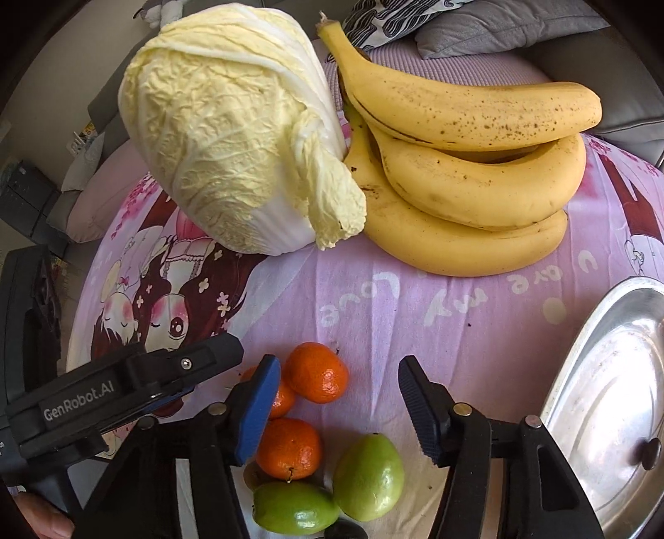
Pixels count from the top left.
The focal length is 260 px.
The oranges near (318, 372) and the cabbage near (233, 137): which of them is farther from the lens? Tell me briefly.
The oranges is deeper.
How far from the bananas near (477, 166) is the cabbage near (233, 137)? (Unit: mm) Tell me briefly.
My estimate is 114 mm.
Verify: the point at (377, 137) has smaller depth from the camera than the point at (152, 377). (yes/no)
no
What distance separates the bananas near (477, 166) from the camera? (Unit: mm) Tell me briefly.
I'd estimate 104 mm.
So how far away from us is the point at (284, 214) in this picture? (Unit: mm) Tell me briefly.
Around 120 mm.
distance from camera to the point at (429, 431)? (Unit: mm) Tell me briefly.
I'd say 72 mm.
Do you think the point at (417, 261) or the point at (456, 171) is closer to the camera? Tell me briefly.
the point at (456, 171)
What's the distance to the point at (496, 137) from the camera position? (Unit: mm) Tell me briefly.
Somewhere near 87 mm.
